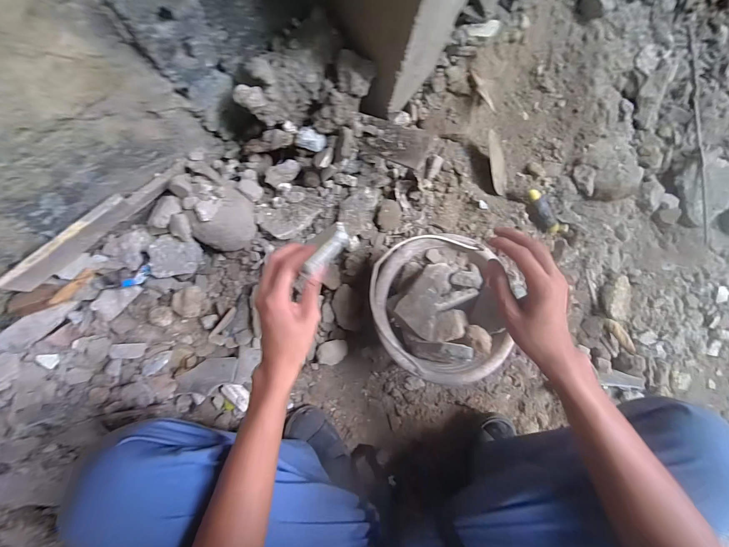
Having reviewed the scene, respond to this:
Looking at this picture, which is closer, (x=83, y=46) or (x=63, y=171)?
(x=83, y=46)

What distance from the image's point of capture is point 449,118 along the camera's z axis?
0.616 metres

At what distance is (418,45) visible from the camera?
0.440 meters

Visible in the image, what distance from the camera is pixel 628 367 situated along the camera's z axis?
672 millimetres

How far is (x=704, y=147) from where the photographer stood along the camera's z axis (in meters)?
0.711

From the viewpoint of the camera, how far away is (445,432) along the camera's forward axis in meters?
0.657

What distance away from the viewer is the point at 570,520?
15.61 inches

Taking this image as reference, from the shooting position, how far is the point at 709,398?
75.0 cm

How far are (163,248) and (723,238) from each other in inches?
47.69

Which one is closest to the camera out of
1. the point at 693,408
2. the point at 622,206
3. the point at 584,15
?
the point at 693,408

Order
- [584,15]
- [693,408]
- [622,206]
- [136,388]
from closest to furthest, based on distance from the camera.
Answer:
[693,408] < [136,388] < [584,15] < [622,206]

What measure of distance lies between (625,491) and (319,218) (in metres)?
0.547

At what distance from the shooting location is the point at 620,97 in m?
0.671

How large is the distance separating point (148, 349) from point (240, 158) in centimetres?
37.5

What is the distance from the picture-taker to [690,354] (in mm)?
743

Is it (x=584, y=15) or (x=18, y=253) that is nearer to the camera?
(x=18, y=253)

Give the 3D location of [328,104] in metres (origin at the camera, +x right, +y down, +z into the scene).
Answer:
(-0.060, -0.276, 0.511)

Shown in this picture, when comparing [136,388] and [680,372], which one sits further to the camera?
[680,372]

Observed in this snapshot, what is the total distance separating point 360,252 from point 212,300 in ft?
0.985

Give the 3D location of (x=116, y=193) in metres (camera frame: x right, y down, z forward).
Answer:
(-0.362, -0.117, 0.455)

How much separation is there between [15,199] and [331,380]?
543mm

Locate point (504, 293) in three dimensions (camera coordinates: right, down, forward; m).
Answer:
(0.156, 0.023, 0.348)

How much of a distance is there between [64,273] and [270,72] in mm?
428
